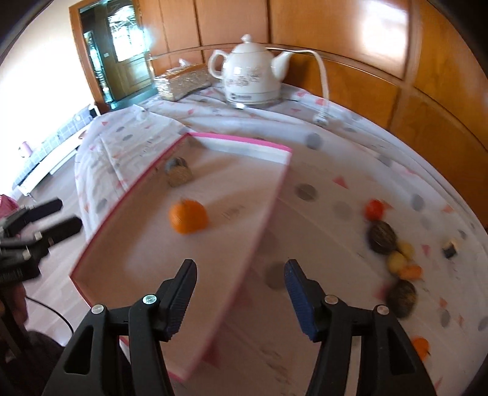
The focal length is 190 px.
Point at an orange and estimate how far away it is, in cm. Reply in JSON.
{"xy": [188, 217], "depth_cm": 18.7}
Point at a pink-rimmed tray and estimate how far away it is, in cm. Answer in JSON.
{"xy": [134, 250], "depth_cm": 20.4}
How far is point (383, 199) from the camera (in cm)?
23.1
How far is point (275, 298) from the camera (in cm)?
16.7
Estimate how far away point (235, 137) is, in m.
0.278
